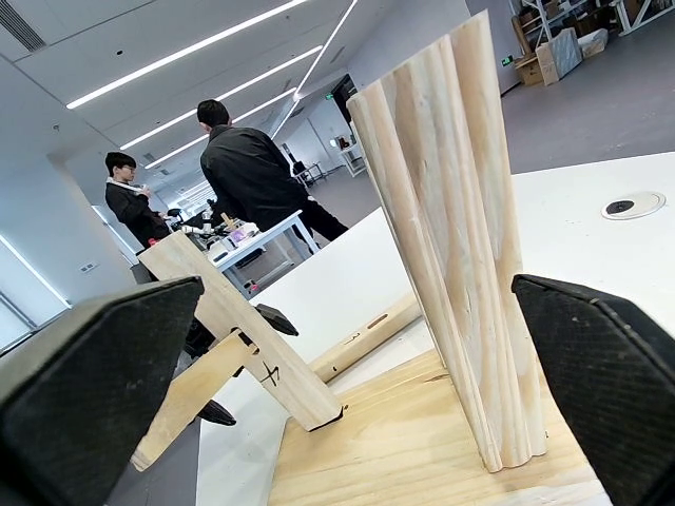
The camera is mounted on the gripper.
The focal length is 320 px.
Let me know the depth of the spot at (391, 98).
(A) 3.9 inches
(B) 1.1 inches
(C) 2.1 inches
(A) 3.9 inches
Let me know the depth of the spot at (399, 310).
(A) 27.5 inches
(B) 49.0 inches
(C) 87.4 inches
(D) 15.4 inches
(D) 15.4 inches
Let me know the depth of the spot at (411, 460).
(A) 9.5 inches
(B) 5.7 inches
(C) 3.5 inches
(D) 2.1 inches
(A) 9.5 inches
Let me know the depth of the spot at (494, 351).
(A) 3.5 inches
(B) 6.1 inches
(B) 6.1 inches
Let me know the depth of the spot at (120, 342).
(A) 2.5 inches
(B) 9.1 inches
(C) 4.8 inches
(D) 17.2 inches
(A) 2.5 inches
